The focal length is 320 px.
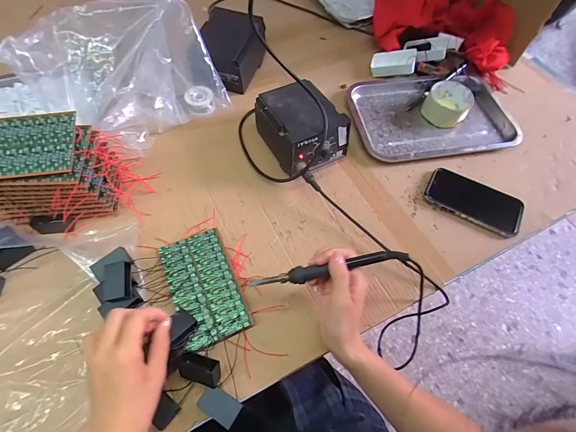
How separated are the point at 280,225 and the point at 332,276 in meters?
0.161

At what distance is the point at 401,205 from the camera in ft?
1.780

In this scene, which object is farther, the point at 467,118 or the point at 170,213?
the point at 467,118

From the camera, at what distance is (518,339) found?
1169 millimetres

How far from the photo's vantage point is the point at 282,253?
0.490 meters

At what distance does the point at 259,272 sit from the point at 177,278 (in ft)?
0.384

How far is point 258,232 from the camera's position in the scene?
1.665 ft

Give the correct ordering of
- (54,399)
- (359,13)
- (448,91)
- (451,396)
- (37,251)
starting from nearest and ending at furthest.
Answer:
(54,399), (37,251), (448,91), (359,13), (451,396)

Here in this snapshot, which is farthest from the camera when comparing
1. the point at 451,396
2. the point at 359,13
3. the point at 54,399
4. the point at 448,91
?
the point at 451,396

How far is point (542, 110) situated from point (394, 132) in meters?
0.290

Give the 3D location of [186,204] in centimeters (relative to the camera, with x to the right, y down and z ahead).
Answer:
(-16.9, -1.9, 53.1)

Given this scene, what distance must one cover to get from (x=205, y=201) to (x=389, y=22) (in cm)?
56.7

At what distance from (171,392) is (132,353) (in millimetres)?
117

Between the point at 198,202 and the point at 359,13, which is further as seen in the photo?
the point at 359,13

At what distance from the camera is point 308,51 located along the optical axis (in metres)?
0.745

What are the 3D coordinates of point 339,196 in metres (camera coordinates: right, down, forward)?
(0.089, -0.033, 0.543)

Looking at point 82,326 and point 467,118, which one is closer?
point 82,326

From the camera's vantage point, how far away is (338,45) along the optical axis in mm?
743

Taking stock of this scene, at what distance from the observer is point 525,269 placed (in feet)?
4.285

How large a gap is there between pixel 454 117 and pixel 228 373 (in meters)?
0.586

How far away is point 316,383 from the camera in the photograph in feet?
1.874

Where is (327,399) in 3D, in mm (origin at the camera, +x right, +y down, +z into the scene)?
(68, 316, 546)

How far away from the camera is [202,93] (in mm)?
618
